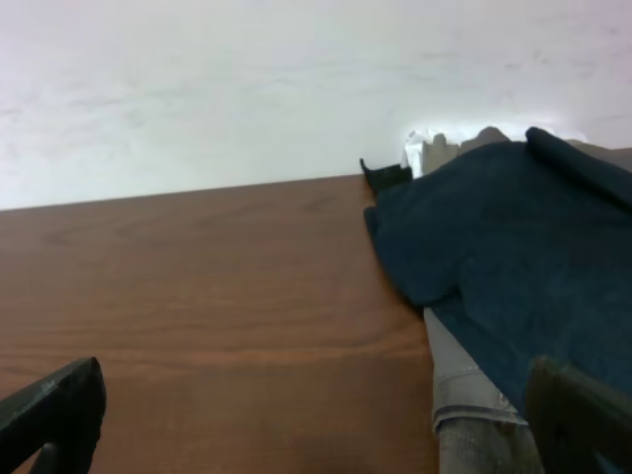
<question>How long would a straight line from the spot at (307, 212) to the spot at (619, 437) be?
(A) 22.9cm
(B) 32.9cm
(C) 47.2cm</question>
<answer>(C)</answer>
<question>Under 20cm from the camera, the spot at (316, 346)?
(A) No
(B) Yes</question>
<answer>(A)</answer>
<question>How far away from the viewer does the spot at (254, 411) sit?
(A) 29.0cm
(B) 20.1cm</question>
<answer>(A)</answer>
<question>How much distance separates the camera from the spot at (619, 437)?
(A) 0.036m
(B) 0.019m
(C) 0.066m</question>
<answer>(C)</answer>
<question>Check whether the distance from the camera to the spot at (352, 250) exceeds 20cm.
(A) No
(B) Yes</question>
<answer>(B)</answer>
